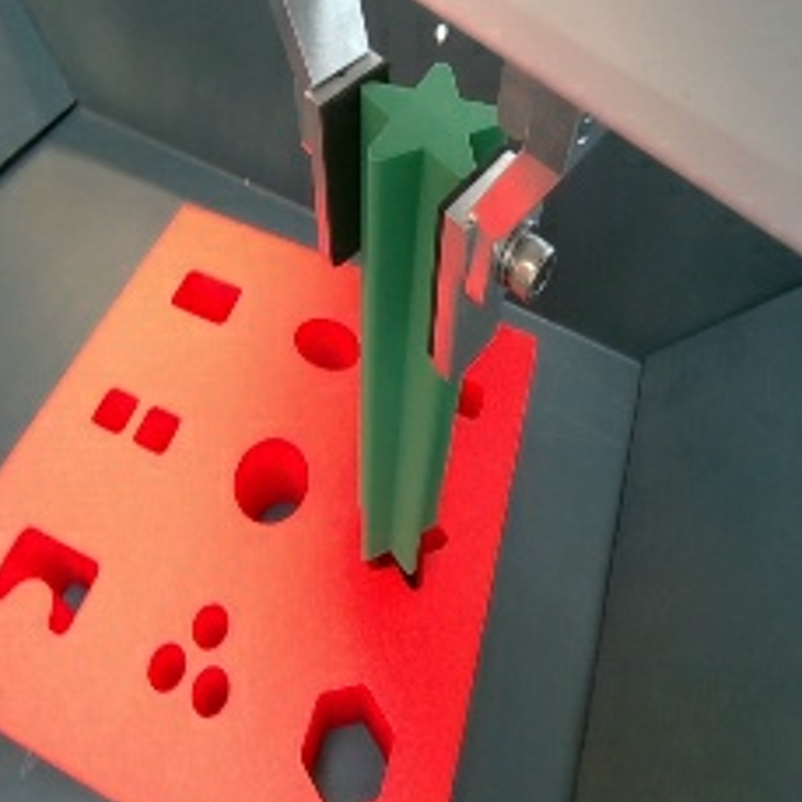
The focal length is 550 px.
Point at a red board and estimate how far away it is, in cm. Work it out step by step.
Position in the image: (215, 635)
Endpoints: (15, 456), (479, 634)
Size in the image = sqrt((479 - 15)^2 + (634 - 456)^2) = 497 px
Real size: about 22.5 cm
Depth = focal length * real size / size in the image = 550 * 22.5 / 497 = 24.9 cm
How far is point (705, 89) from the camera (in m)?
0.063
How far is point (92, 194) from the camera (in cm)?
41.9
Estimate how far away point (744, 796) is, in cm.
20.0
